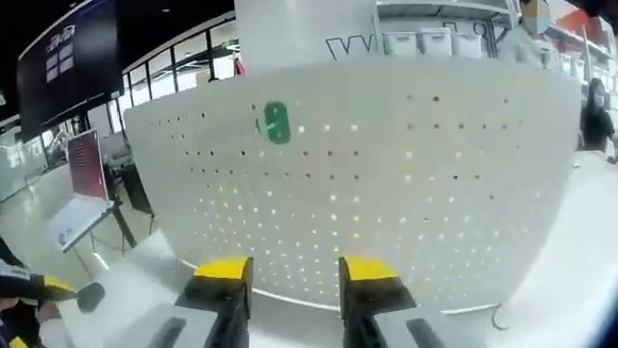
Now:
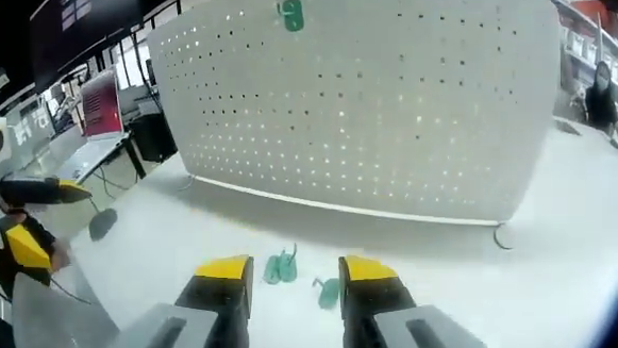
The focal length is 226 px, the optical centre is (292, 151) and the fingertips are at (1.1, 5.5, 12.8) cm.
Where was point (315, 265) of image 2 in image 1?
out of view
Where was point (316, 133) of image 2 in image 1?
[308, 235]
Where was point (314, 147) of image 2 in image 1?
[305, 251]
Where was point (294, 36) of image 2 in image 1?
[279, 149]
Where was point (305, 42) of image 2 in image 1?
[293, 152]
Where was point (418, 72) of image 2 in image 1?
[421, 177]
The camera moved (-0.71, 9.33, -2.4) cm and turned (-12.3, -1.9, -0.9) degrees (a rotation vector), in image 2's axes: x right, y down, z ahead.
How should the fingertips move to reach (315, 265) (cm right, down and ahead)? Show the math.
Same point in image 1: out of view, so can't triangulate
Depth by eye ~ 29.1 cm
Right of the camera ~ 3.2 cm
Down from the camera ~ 16.2 cm
From the fingertips = (right, down, depth) - fingertips = (3.2, 16.2, 29.1) - (1.1, 5.5, 12.8) = (2.1, 10.7, 16.3) cm
Would closing now pinch that exact spot? no
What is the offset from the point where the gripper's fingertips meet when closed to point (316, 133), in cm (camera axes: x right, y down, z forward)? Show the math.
Same point in image 1: (308, 235)
Lens distortion: too large to triangulate
Depth by eye ~ 32.4 cm
Right of the camera = (x - centre x) * depth / focal length = (316 - 292) * 32.4 / 226 = 3.4 cm
Down from the camera = (y - centre y) * depth / focal length = (133 - 151) * 32.4 / 226 = -2.6 cm
From the fingertips = (right, down, depth) - fingertips = (3.4, -2.6, 32.4) - (1.1, 5.5, 12.8) = (2.3, -8.1, 19.6) cm
Would closing now pinch that exact spot? no
